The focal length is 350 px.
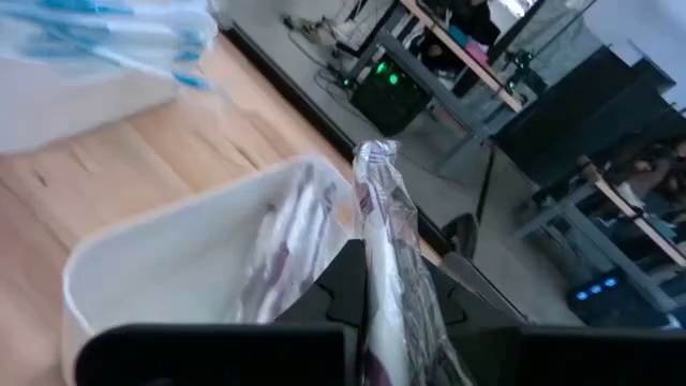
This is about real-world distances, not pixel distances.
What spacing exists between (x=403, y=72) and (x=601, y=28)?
268.7cm

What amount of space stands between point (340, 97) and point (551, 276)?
8.577 ft

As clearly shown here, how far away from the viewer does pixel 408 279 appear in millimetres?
77

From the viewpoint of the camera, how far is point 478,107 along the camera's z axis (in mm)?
3101

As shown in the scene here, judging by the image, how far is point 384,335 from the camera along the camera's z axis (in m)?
0.066

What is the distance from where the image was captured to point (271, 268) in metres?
0.208

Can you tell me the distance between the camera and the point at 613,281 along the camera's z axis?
9.884 feet

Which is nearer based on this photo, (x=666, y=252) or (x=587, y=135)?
(x=666, y=252)

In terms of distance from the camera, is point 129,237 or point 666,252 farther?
point 666,252

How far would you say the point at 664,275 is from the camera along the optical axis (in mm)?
2872

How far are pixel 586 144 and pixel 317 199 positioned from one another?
4888 millimetres

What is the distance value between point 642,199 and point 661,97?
1.568 metres

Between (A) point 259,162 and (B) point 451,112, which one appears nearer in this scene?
(A) point 259,162

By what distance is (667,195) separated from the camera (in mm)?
2812

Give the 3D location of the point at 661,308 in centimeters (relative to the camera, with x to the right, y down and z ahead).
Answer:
(260.0, 92.6, 281.8)

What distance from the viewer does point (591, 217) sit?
3114 millimetres

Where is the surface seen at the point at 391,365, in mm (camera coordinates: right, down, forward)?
(9, 31, 63)
